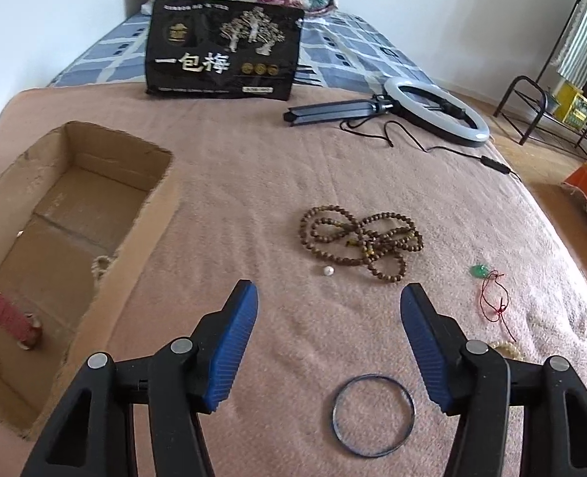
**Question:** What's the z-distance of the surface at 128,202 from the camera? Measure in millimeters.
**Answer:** 271 mm.

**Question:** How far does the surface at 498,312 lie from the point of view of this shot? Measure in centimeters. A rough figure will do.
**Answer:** 27 cm.

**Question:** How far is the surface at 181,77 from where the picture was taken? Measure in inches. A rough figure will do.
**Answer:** 15 in.

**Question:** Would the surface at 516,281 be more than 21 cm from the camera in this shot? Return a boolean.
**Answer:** True

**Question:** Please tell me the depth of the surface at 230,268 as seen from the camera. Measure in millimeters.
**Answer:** 258 mm.

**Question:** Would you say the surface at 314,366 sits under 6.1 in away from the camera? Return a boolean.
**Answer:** False

